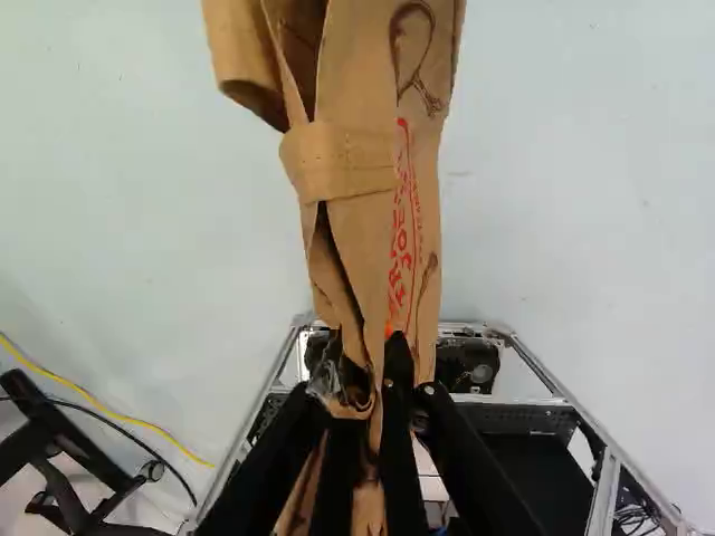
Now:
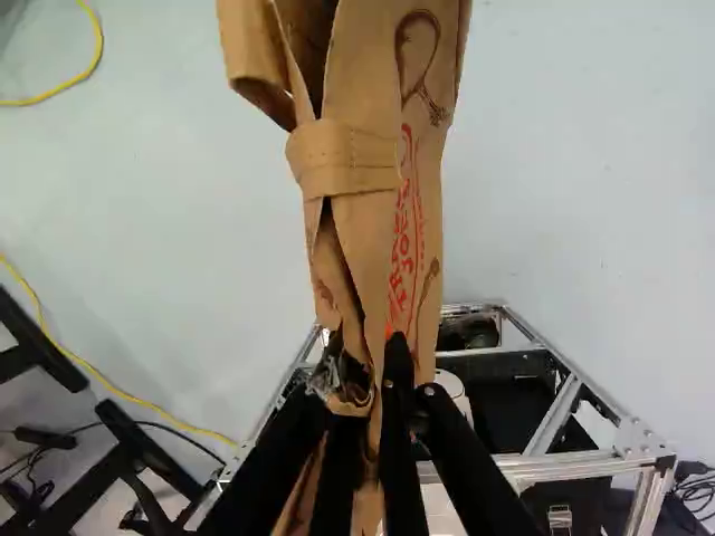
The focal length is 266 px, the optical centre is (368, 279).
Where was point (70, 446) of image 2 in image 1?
out of view
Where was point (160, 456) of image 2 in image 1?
[78, 440]
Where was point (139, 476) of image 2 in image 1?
[50, 460]
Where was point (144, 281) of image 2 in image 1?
[72, 235]
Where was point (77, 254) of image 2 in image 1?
out of view
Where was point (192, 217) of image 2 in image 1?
[146, 162]
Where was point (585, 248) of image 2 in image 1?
[599, 284]
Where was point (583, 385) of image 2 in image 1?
[623, 468]
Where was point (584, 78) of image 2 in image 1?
[649, 99]
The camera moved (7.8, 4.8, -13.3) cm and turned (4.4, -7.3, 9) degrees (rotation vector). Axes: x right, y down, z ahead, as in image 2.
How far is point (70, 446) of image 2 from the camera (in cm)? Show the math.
Match in image 1: out of view, so can't triangulate
Depth by eye ≈ 113.9 cm
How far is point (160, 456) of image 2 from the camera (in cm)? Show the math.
Match in image 1: (78, 440)
Lens distortion: too large to triangulate
Depth by eye ≈ 109.7 cm
